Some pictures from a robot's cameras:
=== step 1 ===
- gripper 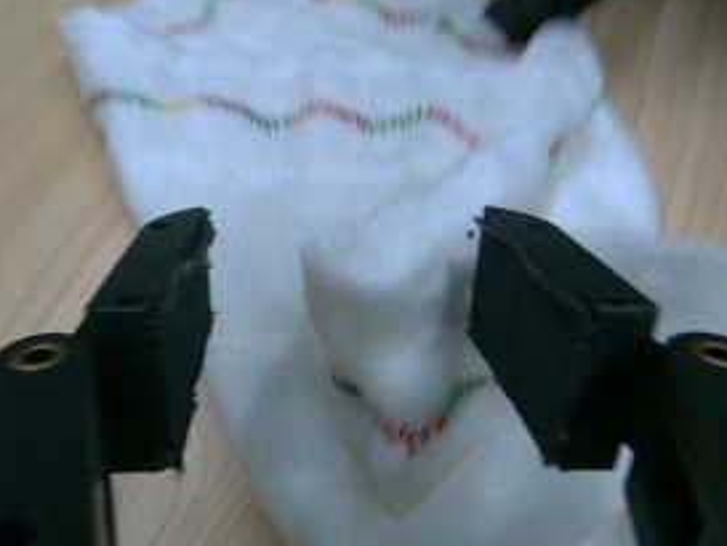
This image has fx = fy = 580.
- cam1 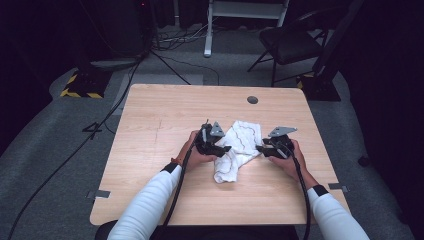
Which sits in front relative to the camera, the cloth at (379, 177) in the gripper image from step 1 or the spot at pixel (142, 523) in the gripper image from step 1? the spot at pixel (142, 523) in the gripper image from step 1
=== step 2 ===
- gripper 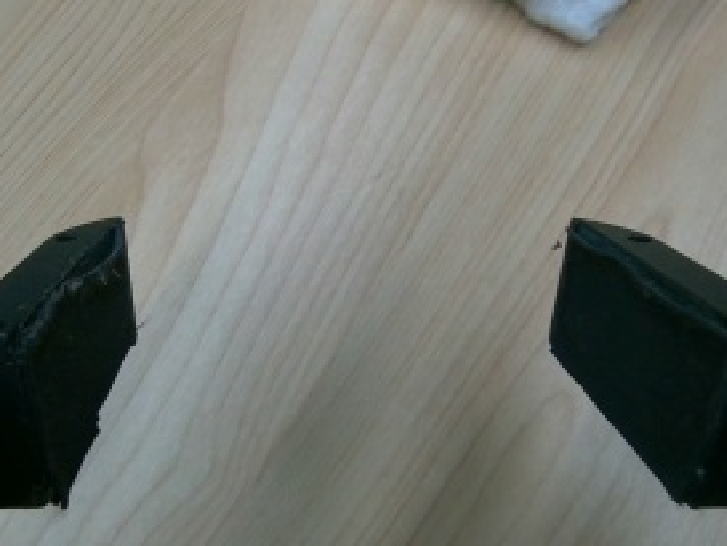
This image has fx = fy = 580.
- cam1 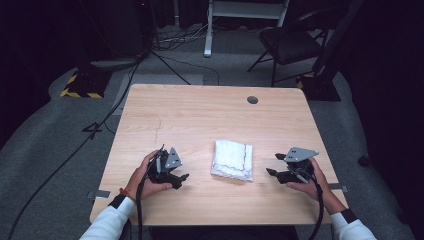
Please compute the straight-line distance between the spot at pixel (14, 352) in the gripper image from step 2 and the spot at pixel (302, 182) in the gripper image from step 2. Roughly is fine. 10 cm
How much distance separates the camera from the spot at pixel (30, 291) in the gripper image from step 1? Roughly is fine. 15 cm
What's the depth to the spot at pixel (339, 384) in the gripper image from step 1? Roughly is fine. 13 cm
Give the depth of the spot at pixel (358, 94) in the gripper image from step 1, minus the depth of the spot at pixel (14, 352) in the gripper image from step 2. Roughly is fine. 11 cm
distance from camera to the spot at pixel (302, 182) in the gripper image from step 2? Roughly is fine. 16 cm
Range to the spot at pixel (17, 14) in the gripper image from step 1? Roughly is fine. 20 cm
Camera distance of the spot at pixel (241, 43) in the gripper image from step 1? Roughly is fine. 19 cm
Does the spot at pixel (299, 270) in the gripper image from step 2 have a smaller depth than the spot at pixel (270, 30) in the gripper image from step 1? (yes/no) yes
